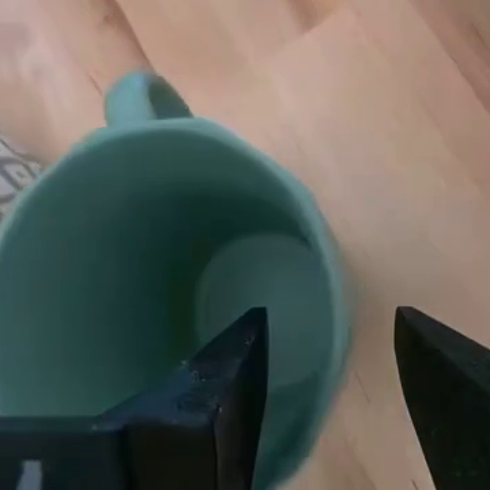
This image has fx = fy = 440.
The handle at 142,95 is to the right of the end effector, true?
no

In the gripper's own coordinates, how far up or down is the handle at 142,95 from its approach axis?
It's 2.1 inches up.

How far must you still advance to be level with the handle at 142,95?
Still 1.2 inches.

